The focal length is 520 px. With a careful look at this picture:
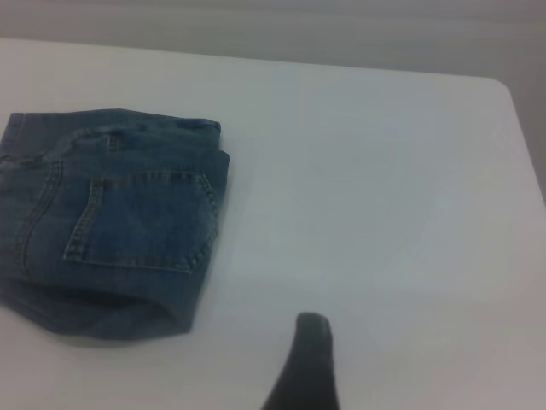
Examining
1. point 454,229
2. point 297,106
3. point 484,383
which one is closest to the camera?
point 484,383

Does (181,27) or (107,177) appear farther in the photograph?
(181,27)

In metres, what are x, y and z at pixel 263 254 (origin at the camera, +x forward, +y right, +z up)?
(0.534, -0.006, -0.046)

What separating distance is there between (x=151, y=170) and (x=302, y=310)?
21.7cm

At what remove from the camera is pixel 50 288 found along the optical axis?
47.1 cm

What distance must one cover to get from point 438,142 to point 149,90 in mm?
385

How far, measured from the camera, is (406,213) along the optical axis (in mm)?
570

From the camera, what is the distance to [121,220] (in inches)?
19.51

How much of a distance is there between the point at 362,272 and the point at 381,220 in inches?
2.89

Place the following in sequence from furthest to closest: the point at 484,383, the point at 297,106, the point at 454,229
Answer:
the point at 297,106 → the point at 454,229 → the point at 484,383

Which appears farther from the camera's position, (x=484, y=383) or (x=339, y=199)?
(x=339, y=199)

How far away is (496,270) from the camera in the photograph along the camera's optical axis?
1.716ft

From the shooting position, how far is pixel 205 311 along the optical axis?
49.1 centimetres

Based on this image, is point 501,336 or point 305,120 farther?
point 305,120

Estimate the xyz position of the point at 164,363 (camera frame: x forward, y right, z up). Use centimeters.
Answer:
(45.8, -9.2, -13.5)

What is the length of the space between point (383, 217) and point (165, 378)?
27.9 cm

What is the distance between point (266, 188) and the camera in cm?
59.3

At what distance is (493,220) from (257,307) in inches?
10.83

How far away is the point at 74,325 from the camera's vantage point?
0.456 m

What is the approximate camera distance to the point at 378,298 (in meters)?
0.501

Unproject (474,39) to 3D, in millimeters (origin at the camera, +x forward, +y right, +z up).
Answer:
(782, 307, 254)

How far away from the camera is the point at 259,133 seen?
0.654 metres

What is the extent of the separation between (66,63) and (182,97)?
0.188 meters
